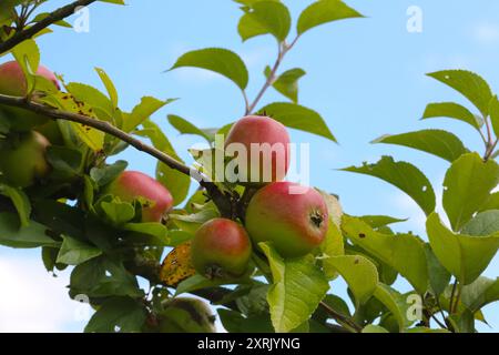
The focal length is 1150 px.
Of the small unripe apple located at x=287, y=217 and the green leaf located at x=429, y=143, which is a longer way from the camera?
Comparing the small unripe apple located at x=287, y=217 with the green leaf located at x=429, y=143, the object at greater depth is the green leaf.
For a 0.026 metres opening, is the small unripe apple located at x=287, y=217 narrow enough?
No.
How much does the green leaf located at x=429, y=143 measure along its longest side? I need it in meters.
The estimated length of the green leaf located at x=429, y=143 is 0.081 metres.
